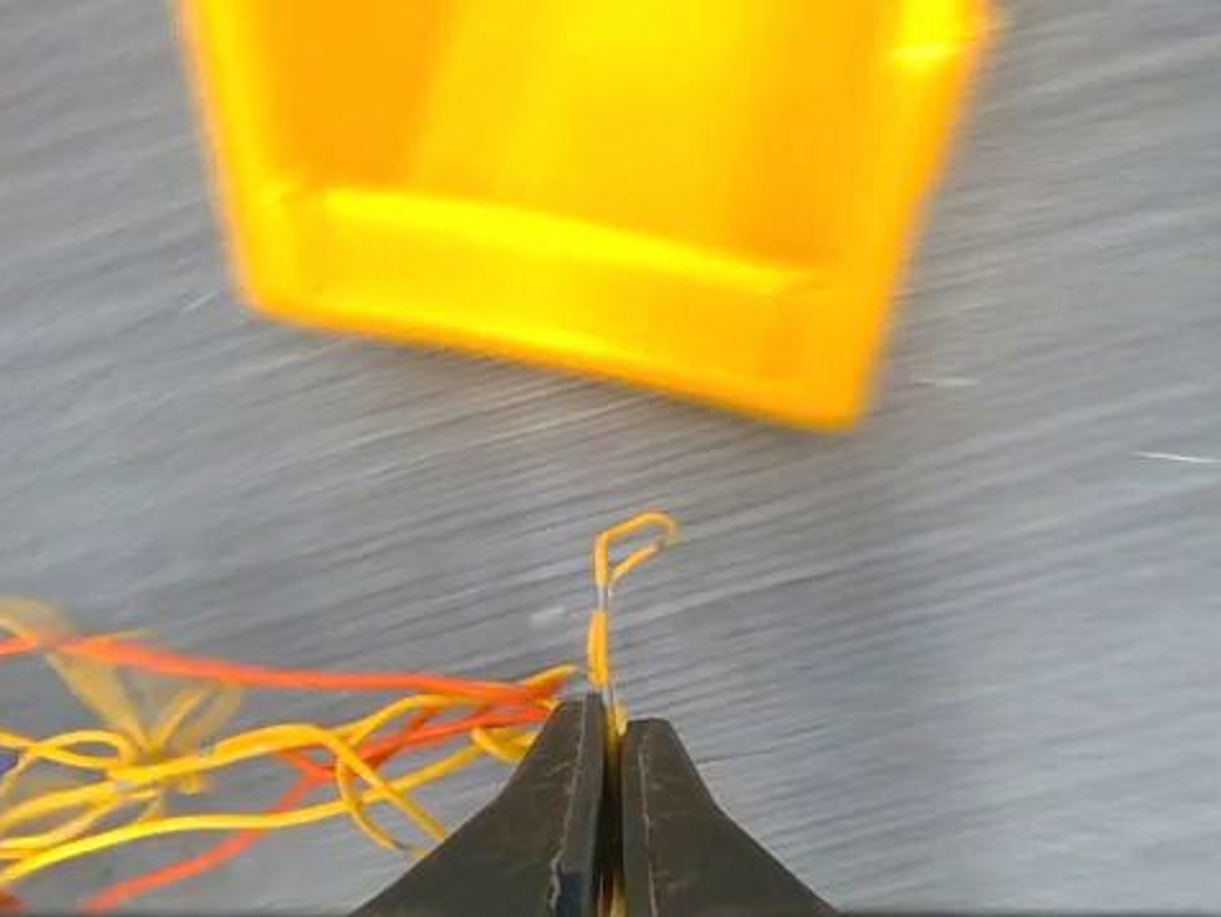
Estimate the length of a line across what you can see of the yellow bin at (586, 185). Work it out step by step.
True size ≈ 12.2 cm
Edges: (226, 214), (915, 214)
Size in the image = 915 - 226 = 689 px
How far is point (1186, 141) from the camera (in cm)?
23.0
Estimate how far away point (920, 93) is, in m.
0.159
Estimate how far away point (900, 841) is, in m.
0.217
